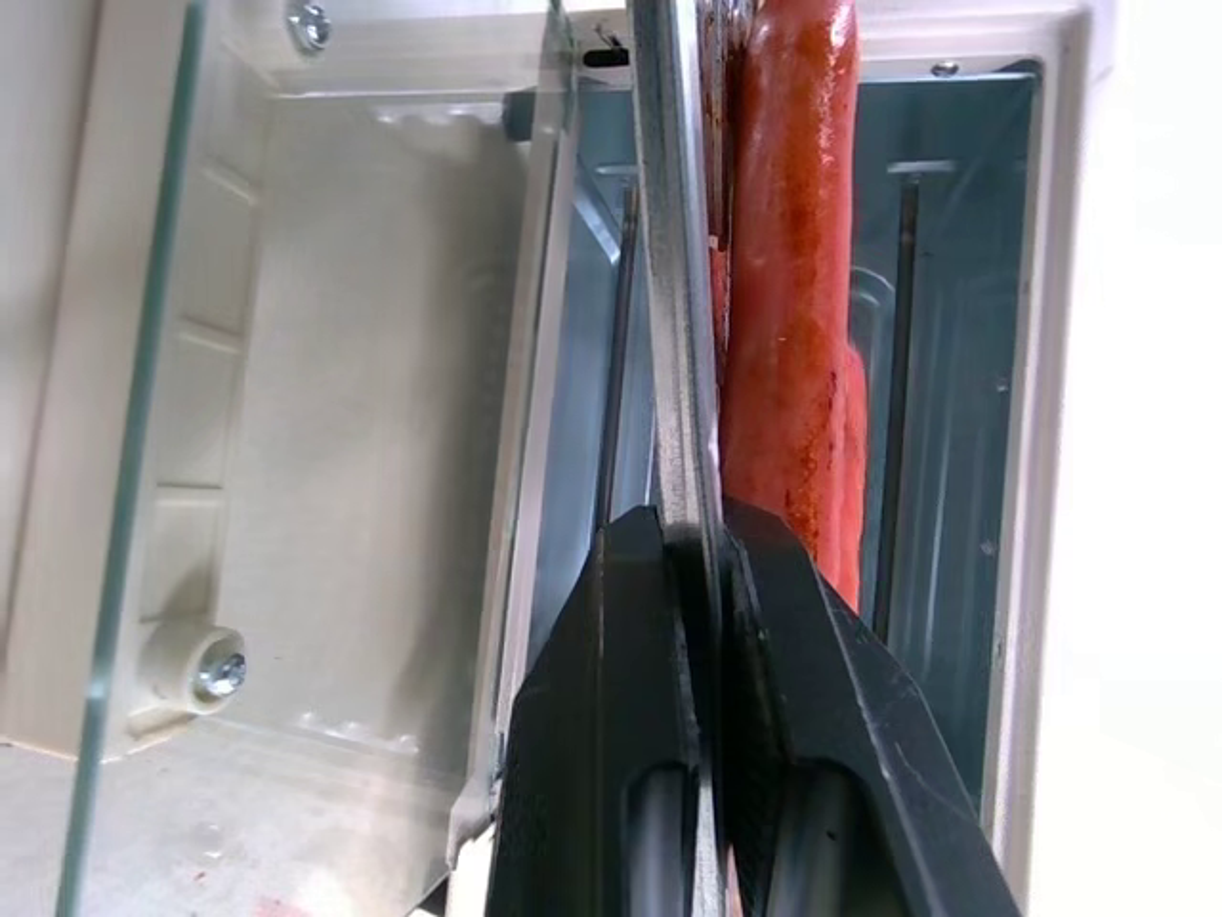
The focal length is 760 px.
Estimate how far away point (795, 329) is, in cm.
9.7
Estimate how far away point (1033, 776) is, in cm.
19.9
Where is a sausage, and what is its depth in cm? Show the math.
Location: (791, 218)
Endpoints: (732, 296), (849, 297)
Size in pixels = sqrt((849 - 732)^2 + (297 - 296)^2) = 117 px
True size ≈ 1.6 cm
Distance = focal length * true size / size in pixels = 760 * 1.6 / 117 = 10.4 cm
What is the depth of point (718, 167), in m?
0.103
